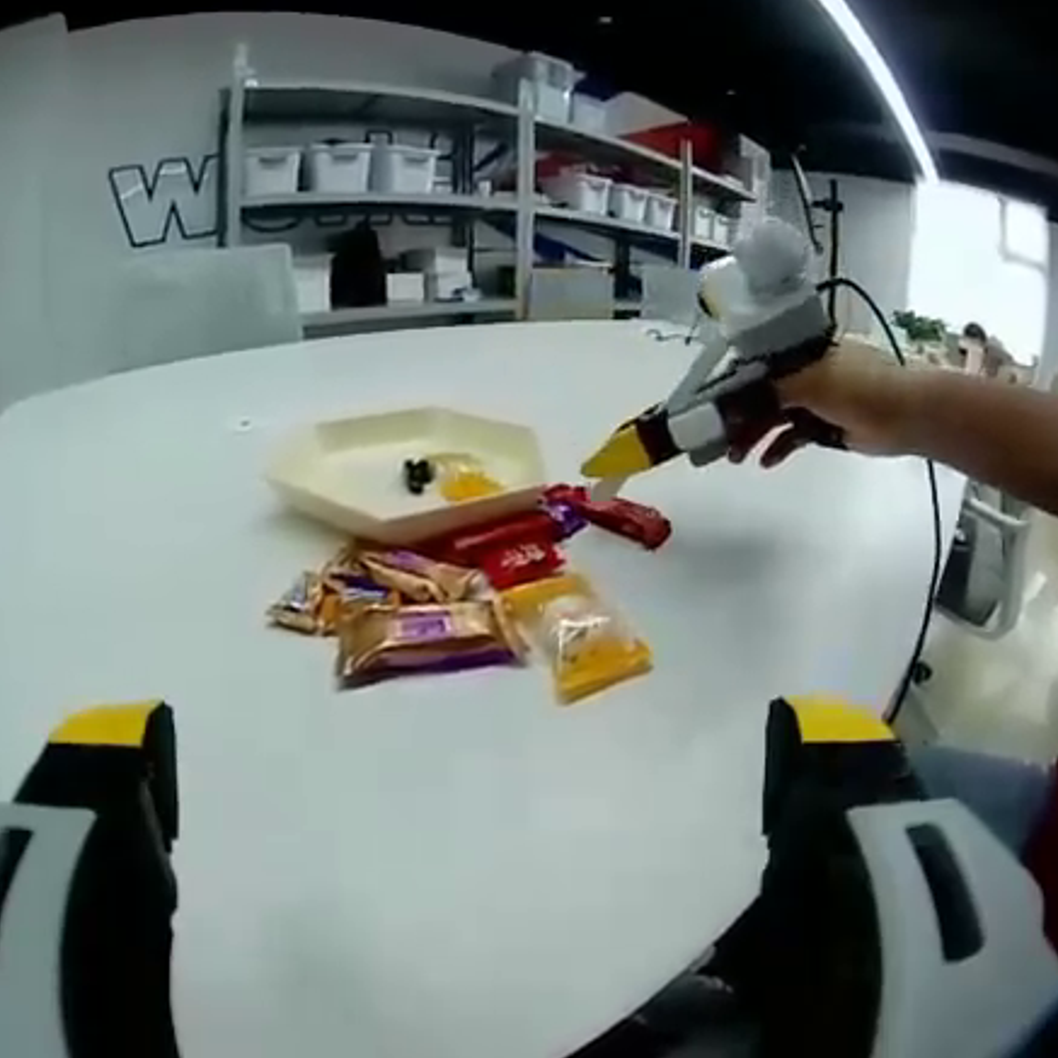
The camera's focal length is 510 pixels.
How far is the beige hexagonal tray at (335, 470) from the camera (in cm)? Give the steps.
Actual size ≈ 20.2 cm
Opposite edges: (281, 494), (540, 457)
Size in pixels = √((540 - 281)² + (494 - 457)²) = 262 px
Distance from the camera = focal length × actual size / size in pixels = 510 × 20.2 / 262 = 39.3 cm
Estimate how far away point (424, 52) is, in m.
2.195
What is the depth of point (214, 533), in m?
0.334
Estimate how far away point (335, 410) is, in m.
0.607
